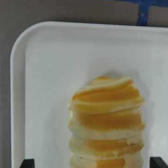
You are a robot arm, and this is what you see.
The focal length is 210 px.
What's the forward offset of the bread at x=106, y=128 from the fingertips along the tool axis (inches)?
0.4 inches
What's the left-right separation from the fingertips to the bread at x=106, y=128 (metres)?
0.012 metres to the right
